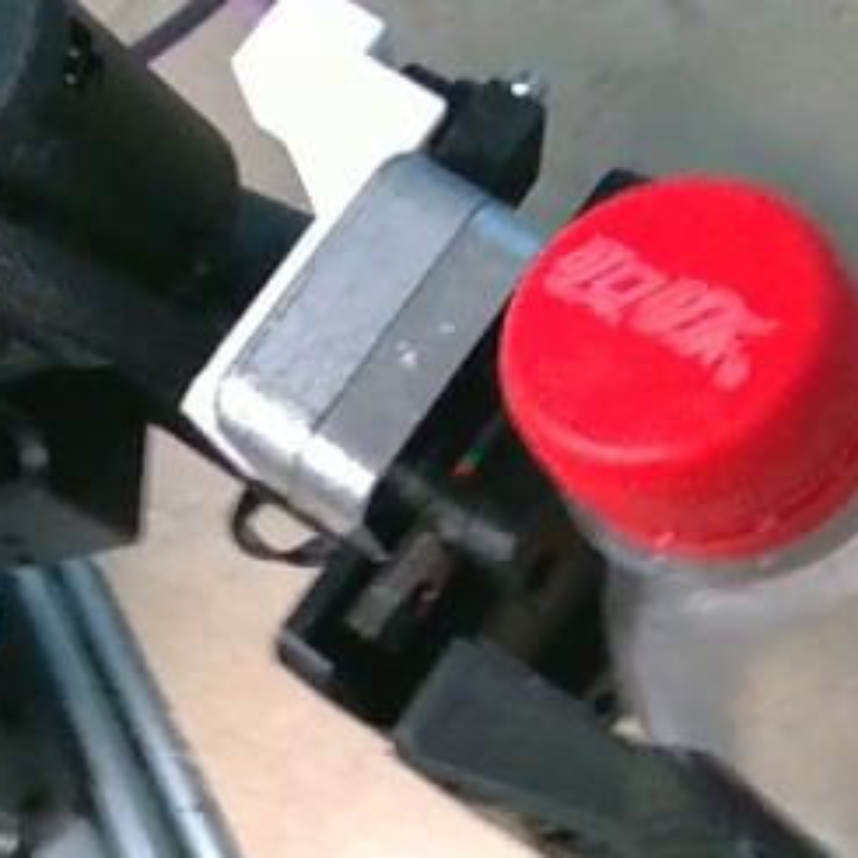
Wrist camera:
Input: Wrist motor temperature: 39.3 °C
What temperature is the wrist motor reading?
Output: 39.3 °C
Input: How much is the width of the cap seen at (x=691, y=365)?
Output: Around 28 millimetres.
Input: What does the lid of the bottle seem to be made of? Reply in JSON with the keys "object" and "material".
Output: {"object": "bottle lid", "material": "plastic"}
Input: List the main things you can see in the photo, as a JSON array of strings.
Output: ["bottle with a red cap", "silver and grey block-shaped part", "white bracket", "black mechanical parts", "shiny metal bars"]
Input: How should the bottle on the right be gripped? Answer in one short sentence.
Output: Grip it gently but firmly around the side so that it doesn't get squashed or slip.
